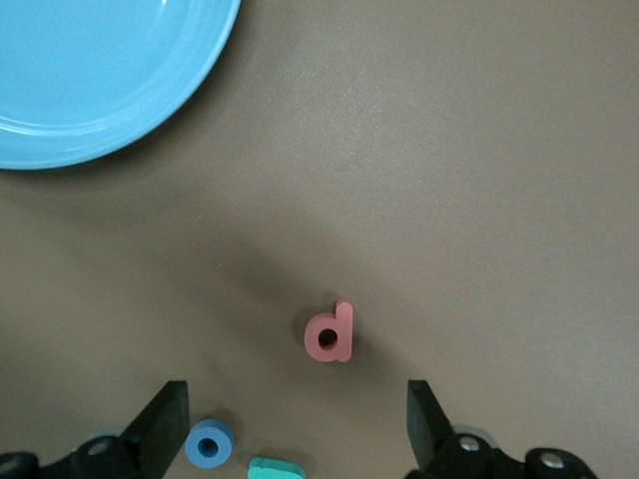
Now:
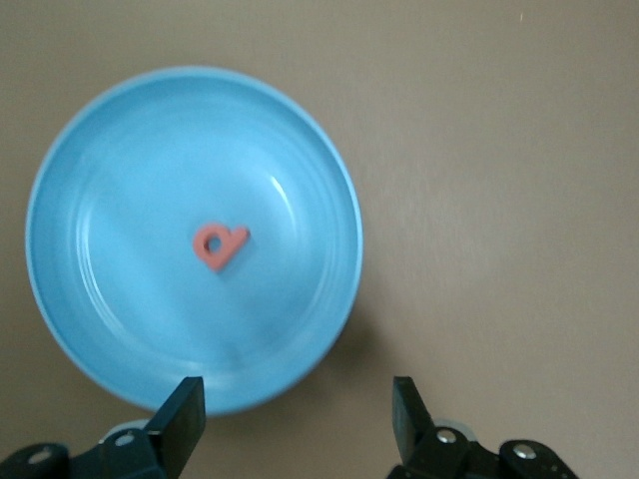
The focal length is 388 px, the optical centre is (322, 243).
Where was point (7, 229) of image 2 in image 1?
out of view
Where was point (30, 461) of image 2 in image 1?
on the gripper
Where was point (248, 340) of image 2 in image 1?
[131, 75]
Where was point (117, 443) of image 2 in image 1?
on the gripper
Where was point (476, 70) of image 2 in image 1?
out of view
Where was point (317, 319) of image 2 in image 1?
[209, 14]
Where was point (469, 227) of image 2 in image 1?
out of view
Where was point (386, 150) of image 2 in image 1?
out of view
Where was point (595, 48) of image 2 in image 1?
out of view
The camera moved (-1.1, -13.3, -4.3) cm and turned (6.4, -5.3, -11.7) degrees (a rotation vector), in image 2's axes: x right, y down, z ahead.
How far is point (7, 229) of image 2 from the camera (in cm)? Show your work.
In image 1: out of view, so can't triangulate
Depth ≈ 25.6 cm
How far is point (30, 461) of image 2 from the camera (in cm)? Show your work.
In image 1: it moves with the camera, so can't triangulate
Depth ≈ 9.7 cm
